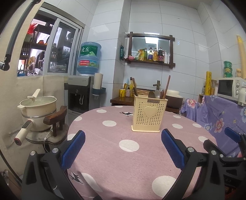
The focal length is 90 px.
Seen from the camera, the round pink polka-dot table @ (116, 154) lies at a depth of 25.0 cm.
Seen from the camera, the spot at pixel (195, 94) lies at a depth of 118.4 cm.
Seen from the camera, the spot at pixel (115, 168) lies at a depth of 19.5 cm.
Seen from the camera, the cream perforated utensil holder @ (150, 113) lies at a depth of 37.9 cm.
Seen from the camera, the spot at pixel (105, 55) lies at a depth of 107.0 cm.
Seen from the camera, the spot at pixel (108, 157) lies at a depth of 23.3 cm.
